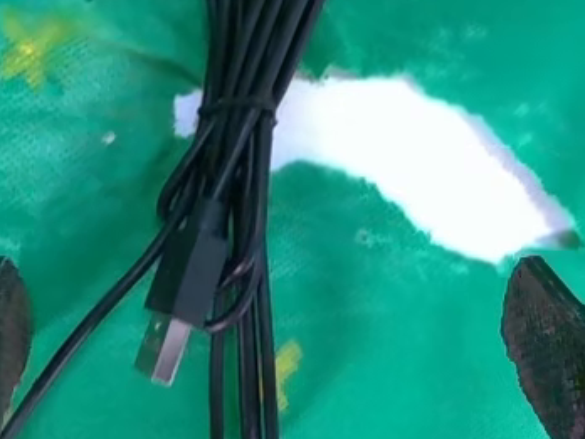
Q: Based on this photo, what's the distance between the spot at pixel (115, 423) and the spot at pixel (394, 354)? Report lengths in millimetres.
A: Between the spot at pixel (115, 423) and the spot at pixel (394, 354), the distance is 72 mm.
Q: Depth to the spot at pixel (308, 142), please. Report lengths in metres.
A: The spot at pixel (308, 142) has a depth from the camera of 0.183 m.
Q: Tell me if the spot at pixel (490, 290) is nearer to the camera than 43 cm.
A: Yes
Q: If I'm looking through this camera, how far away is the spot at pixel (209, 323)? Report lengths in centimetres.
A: The range from the camera to the spot at pixel (209, 323) is 15.9 cm.
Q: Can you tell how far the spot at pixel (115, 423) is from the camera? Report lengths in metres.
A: In camera coordinates, the spot at pixel (115, 423) has a depth of 0.168 m.
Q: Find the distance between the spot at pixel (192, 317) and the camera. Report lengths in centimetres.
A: Along the camera's viewing axis, the spot at pixel (192, 317) is 15.4 cm out.
